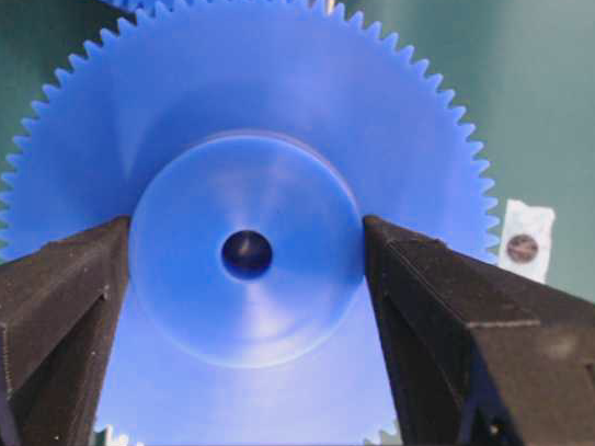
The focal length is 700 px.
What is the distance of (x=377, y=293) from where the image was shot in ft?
0.514

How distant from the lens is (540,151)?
0.880 ft

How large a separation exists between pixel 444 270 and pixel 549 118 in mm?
166

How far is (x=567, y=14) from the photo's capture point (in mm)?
257

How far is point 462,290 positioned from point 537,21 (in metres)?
0.179

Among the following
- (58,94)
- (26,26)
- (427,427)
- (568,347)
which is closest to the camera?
(568,347)

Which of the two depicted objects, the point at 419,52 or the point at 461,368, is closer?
the point at 461,368

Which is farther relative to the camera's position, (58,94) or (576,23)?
(576,23)

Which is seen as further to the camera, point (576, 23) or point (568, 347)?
point (576, 23)

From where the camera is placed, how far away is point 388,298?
0.483 feet

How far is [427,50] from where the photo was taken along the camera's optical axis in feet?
0.843

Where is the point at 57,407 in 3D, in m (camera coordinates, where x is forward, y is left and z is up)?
(0.127, 0.044, -0.034)

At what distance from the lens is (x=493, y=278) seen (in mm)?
117

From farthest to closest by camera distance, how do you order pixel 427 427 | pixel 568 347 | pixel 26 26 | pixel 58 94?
1. pixel 26 26
2. pixel 58 94
3. pixel 427 427
4. pixel 568 347

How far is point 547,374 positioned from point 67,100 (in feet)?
0.403

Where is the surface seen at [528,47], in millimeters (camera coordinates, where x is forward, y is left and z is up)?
(259, -85, 65)

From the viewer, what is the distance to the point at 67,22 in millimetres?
251

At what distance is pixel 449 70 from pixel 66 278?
7.04 inches

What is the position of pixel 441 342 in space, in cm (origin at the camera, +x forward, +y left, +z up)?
(11.3, -2.3, -1.9)

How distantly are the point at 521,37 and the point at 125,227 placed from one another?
0.560 ft

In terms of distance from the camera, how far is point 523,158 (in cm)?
26.8

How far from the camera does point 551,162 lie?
0.270 metres
